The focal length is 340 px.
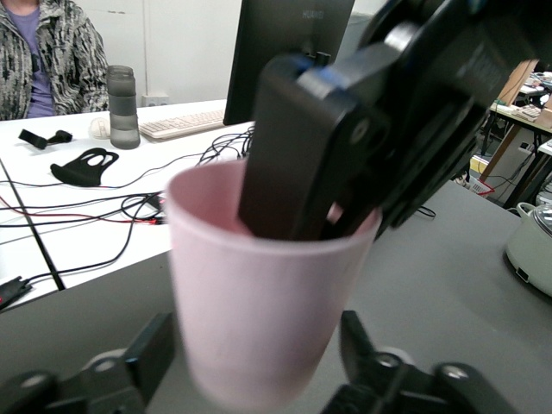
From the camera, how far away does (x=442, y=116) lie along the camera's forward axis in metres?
0.140

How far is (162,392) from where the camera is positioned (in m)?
0.452

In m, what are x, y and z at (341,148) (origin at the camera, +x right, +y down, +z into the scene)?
(0.020, -0.020, 0.108)

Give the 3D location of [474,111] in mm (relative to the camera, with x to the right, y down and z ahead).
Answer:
(90, -46, 153)

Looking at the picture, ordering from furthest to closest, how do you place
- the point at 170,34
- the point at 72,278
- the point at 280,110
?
the point at 170,34
the point at 72,278
the point at 280,110

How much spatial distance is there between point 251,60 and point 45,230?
570mm

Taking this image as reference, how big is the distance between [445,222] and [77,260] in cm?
90.8

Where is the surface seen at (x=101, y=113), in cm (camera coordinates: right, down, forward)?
(-58.4, -32.0, 109.1)

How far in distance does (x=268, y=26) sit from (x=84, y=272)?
2.121ft

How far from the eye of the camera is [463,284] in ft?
2.458

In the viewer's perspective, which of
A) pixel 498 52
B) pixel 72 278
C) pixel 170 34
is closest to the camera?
pixel 498 52

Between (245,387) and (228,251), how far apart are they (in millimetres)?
72

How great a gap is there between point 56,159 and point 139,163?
0.644ft

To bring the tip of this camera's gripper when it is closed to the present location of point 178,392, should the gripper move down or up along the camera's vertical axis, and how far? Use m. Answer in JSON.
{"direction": "down", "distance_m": 0.188}

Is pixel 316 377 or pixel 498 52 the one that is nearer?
pixel 498 52

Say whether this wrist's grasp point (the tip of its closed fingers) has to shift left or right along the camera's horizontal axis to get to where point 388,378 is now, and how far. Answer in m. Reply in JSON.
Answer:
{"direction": "right", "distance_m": 0.044}

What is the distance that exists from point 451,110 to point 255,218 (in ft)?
0.311

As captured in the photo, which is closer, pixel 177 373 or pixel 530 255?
pixel 177 373

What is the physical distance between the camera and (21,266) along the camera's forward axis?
22.63 inches

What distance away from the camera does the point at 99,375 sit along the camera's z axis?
10.3cm

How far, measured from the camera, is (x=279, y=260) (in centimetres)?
11.1

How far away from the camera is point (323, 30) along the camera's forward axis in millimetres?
948

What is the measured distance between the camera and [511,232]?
3.195 ft

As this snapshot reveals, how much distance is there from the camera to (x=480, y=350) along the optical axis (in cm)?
61.0

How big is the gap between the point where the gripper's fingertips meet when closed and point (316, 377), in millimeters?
403

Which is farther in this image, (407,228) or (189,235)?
(407,228)

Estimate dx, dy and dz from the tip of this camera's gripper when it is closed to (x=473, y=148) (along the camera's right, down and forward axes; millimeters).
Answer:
(116, -96, 15)
